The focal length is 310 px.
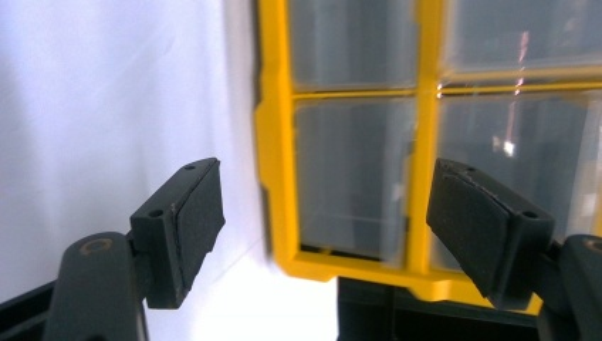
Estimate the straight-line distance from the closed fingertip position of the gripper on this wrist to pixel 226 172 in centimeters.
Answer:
9.9

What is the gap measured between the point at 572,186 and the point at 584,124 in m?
0.034

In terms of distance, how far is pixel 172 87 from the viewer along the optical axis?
0.490 ft

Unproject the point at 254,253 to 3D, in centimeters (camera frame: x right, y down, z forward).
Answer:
(-3.4, 6.3, 23.3)

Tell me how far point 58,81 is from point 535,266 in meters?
0.147

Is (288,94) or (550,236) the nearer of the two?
(550,236)

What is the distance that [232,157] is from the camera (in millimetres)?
200

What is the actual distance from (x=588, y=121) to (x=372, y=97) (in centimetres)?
11.3

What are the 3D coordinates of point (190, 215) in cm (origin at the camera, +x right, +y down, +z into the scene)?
(-2.8, 1.2, 8.0)

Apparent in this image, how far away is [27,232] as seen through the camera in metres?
0.096

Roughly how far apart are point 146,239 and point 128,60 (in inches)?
3.55

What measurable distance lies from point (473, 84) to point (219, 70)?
0.485 feet

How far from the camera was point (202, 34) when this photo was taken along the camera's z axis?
167 millimetres

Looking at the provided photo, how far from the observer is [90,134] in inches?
4.44

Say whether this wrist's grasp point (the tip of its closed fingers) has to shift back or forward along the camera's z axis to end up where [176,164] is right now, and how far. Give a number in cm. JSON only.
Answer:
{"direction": "forward", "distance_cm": 4.2}

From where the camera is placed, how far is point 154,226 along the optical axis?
6.8 cm

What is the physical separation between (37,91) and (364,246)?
7.78 inches

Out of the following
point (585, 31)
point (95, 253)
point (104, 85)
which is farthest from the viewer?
point (585, 31)

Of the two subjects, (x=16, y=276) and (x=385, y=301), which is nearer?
(x=16, y=276)

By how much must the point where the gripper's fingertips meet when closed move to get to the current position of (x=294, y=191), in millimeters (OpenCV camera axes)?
(-13, 9, 119)

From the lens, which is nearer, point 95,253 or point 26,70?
point 95,253

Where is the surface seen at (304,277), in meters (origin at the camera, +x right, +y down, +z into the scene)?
(0.003, 0.081, 0.233)

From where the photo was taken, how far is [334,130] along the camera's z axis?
8.32 inches

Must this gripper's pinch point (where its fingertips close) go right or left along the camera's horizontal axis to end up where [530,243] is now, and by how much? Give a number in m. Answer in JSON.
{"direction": "right", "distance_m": 0.043}

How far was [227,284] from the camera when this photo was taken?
20.1 centimetres

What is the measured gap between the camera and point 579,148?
0.541 feet

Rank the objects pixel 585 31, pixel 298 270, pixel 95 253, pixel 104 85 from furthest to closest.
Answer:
pixel 298 270 → pixel 585 31 → pixel 104 85 → pixel 95 253
